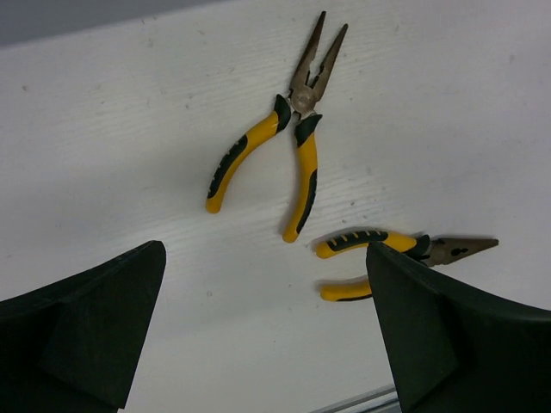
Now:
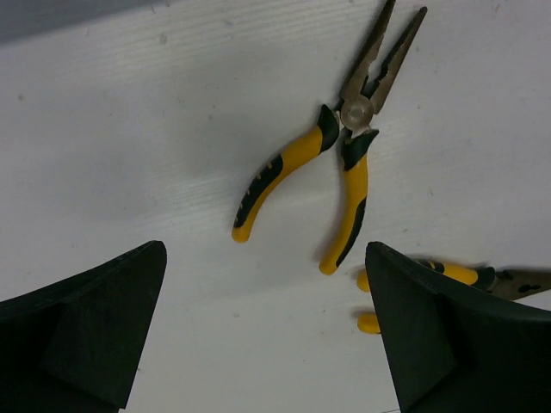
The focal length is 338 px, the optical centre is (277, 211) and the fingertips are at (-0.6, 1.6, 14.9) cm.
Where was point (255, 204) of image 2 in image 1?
[225, 176]
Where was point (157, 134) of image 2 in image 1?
[143, 120]
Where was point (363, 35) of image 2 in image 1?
[304, 43]
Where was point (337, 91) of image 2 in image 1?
[287, 84]
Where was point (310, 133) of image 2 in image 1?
[268, 116]
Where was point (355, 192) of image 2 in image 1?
[307, 165]
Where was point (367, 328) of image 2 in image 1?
[329, 296]
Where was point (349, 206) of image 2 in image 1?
[303, 178]
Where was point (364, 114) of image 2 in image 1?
[309, 100]
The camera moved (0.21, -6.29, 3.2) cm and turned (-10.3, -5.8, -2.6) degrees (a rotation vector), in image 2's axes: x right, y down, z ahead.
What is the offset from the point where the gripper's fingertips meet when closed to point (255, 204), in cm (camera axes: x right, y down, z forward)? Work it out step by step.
In image 1: (225, 176)
Lens distortion: small
Without the rotation = (225, 176) rotated by (10.3, 5.8, 2.6) degrees = (262, 112)
Parallax in y = 112 − 204 = -92 px
Pixels from centre = 112 − 211 = -99 px
Depth = (focal length × move down − pixels from centre × move ahead) / parallax = (338 × (-6.29) − (-99) × 3.2) / (-92) = (-2126.02 − (-316.8)) / (-92) = -1809.22 / (-92) = 19.7 cm
Right of the camera = (x − centre x) × depth / focal length = (255 − 277) × 19.7 / 338 = -1.3 cm
Down from the camera = (y − centre y) × depth / focal length = (204 − 211) × 19.7 / 338 = -0.4 cm
From the fingertips = (right, down, depth) − fingertips = (-1.3, -0.4, 19.7) − (-0.6, 1.6, 14.9) = (-0.7, -2.0, 4.8) cm
Between the fingers? no
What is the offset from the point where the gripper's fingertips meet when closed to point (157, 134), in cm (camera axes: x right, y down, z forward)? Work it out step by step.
In image 1: (143, 120)
Lens distortion: small
Without the rotation = (143, 120) rotated by (10.3, 5.8, 2.6) degrees = (179, 50)
Parallax in y = 50 − 134 = -84 px
Pixels from centre = 50 − 211 = -161 px
Depth = (focal length × move down − pixels from centre × move ahead) / parallax = (338 × (-6.29) − (-161) × 3.2) / (-84) = (-2126.02 − (-515.2)) / (-84) = -1610.82 / (-84) = 19.2 cm
Right of the camera = (x − centre x) × depth / focal length = (157 − 277) × 19.2 / 338 = -6.8 cm
Down from the camera = (y − centre y) × depth / focal length = (134 − 211) × 19.2 / 338 = -4.4 cm
From the fingertips = (right, down, depth) − fingertips = (-6.8, -4.4, 19.2) − (-0.6, 1.6, 14.9) = (-6.2, -6.0, 4.3) cm
Between the fingers? no
